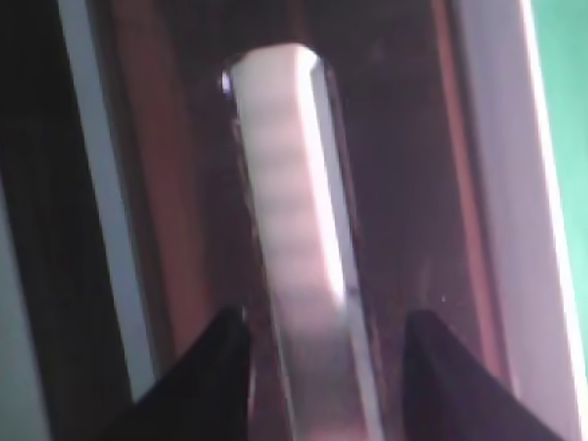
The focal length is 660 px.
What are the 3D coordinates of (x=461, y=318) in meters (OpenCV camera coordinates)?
(0.037, 0.022, 0.146)

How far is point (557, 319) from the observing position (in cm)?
13.4

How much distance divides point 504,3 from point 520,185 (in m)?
0.04

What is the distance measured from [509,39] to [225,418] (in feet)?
0.29

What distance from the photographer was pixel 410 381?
111mm

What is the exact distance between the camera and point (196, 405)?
0.09 metres

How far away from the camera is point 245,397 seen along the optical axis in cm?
11.0

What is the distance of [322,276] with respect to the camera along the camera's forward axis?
111 mm

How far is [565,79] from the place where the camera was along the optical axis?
339 mm

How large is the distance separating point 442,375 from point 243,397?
0.03m

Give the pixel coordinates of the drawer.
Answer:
(181, 129)

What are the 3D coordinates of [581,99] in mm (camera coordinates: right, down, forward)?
(153, -64, 339)

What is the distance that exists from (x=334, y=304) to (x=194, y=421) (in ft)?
0.12

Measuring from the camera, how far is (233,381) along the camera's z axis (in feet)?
0.32

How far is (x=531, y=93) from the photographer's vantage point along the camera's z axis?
0.13 m
